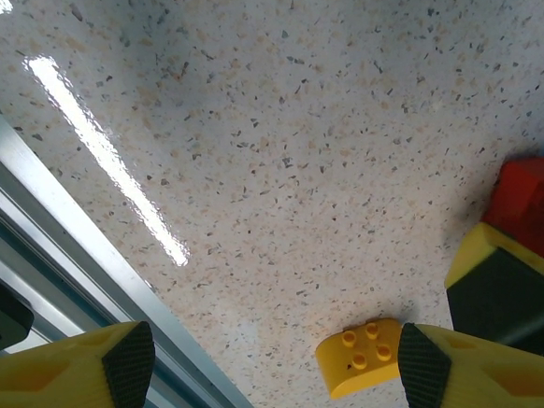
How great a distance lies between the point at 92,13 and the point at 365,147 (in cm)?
11.7

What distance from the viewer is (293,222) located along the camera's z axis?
180 millimetres

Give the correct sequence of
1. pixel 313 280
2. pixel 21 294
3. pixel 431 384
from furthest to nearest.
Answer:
pixel 313 280 → pixel 21 294 → pixel 431 384

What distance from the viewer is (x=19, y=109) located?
0.125 meters

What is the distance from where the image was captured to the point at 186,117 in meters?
0.139

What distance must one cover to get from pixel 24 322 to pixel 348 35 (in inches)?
7.65

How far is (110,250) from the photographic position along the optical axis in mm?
168

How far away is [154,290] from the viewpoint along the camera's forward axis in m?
0.184

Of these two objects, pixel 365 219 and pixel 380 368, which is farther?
pixel 380 368

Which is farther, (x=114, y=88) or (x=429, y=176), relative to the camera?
(x=429, y=176)

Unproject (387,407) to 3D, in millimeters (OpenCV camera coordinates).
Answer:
(105, 186, 327)

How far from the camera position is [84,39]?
0.386ft

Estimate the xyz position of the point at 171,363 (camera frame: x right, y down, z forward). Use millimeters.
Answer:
(-62, 99, 223)

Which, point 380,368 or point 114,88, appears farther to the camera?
point 380,368

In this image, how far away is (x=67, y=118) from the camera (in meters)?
0.130

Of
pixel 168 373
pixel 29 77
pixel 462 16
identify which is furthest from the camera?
pixel 168 373

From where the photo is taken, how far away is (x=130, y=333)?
3.15 inches

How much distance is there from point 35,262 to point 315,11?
161 mm

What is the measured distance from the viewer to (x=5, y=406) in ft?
0.182

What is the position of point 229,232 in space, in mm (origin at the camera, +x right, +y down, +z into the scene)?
(-20, 13, 174)

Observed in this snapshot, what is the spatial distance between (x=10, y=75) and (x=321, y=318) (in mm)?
198

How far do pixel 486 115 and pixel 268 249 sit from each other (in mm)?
123
